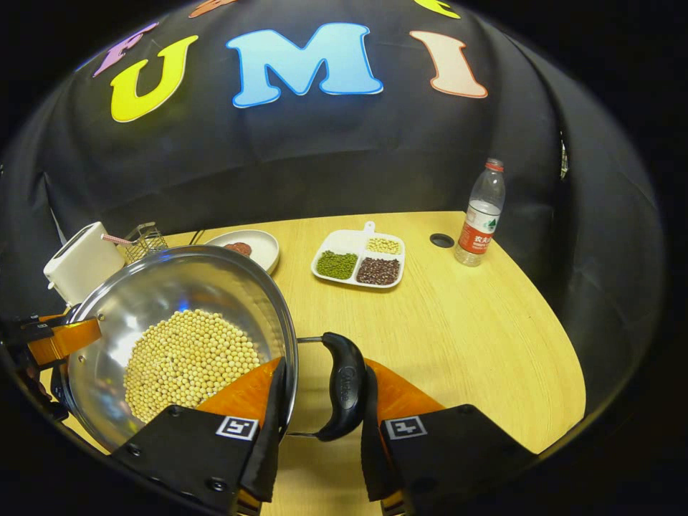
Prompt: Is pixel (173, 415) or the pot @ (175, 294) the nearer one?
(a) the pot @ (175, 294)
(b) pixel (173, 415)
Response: b

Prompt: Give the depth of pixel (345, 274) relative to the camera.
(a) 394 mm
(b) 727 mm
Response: a

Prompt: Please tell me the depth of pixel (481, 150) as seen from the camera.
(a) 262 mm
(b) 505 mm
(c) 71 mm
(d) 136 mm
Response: b

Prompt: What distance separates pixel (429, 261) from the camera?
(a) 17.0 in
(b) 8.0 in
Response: a

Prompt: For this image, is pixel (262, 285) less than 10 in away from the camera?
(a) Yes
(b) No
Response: a

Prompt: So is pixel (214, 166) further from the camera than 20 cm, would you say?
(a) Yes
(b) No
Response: a

